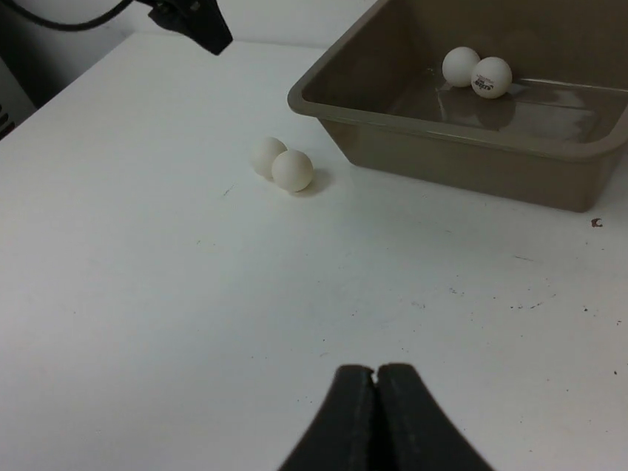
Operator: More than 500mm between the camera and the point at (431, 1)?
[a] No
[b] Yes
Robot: [b] Yes
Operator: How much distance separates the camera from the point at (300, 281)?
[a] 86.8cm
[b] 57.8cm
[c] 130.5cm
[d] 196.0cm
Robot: [b] 57.8cm
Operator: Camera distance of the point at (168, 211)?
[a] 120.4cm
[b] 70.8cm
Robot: [b] 70.8cm
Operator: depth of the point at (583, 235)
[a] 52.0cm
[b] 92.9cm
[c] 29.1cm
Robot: [a] 52.0cm
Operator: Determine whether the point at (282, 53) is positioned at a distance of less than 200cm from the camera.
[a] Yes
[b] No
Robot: [a] Yes
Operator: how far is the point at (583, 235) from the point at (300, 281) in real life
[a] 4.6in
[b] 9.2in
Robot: [b] 9.2in
